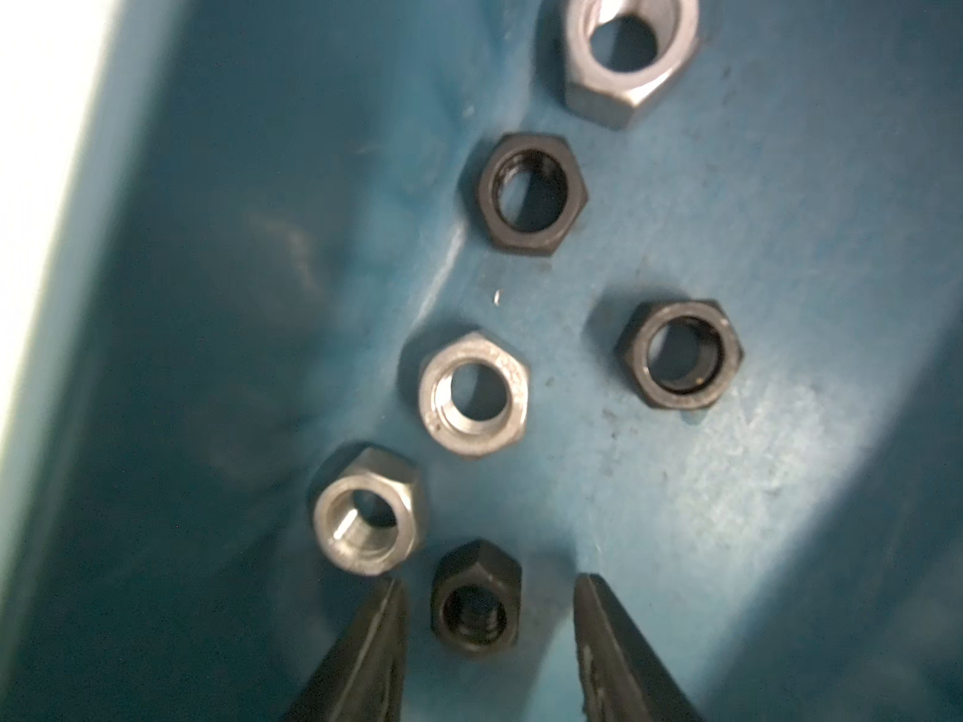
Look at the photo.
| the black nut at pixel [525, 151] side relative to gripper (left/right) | right |
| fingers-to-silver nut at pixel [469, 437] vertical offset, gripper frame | up 3.3 centimetres |
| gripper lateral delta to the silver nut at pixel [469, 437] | left 0.1 centimetres |
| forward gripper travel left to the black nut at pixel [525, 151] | 2.7 centimetres |
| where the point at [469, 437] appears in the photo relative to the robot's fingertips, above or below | above |
